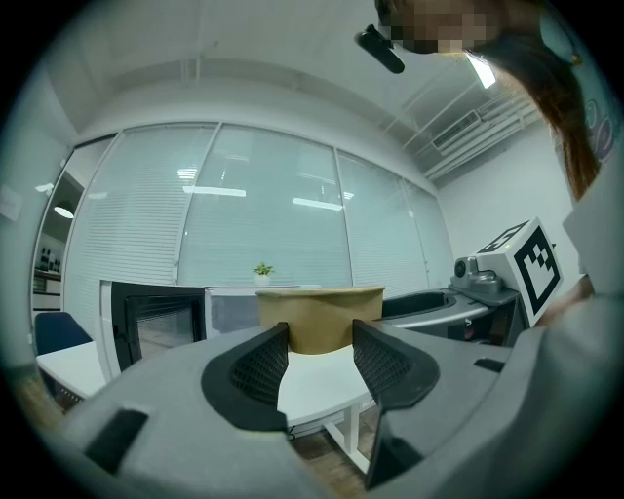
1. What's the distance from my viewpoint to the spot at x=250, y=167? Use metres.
0.912 m.
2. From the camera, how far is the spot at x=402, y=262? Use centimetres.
127.6 cm.
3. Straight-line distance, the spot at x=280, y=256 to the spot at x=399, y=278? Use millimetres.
1045 mm.
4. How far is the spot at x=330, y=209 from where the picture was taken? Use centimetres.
108.2 cm.
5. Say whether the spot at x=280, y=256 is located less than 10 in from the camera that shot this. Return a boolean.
False
